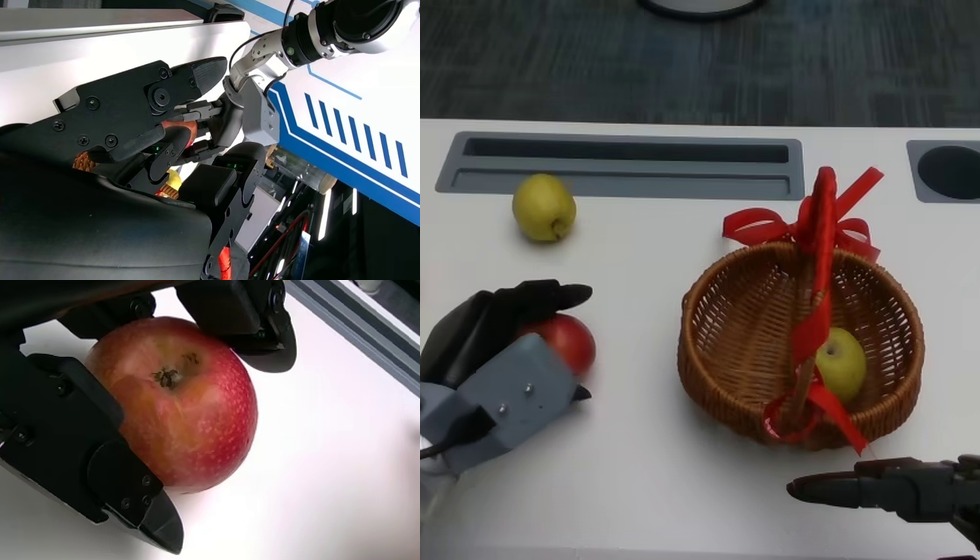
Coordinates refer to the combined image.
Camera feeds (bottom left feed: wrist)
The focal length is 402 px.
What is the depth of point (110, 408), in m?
0.100
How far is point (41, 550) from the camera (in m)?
0.140
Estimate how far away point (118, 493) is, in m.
0.098
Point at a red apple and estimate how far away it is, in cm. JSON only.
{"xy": [179, 398], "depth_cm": 12.6}
